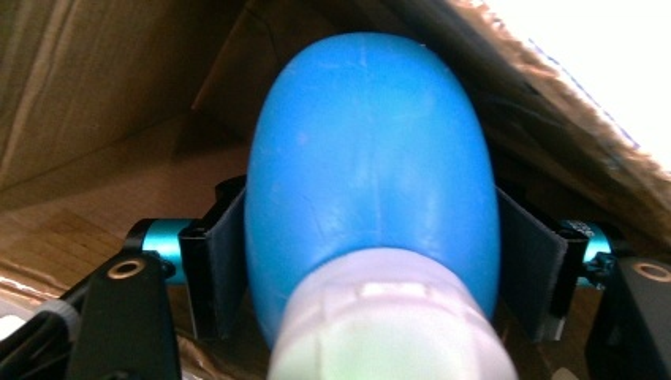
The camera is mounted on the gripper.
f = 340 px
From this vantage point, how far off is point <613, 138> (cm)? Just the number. 6.3
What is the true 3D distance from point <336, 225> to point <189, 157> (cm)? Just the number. 11.4
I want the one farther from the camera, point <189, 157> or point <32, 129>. point <189, 157>
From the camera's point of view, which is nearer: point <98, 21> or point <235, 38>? point <98, 21>
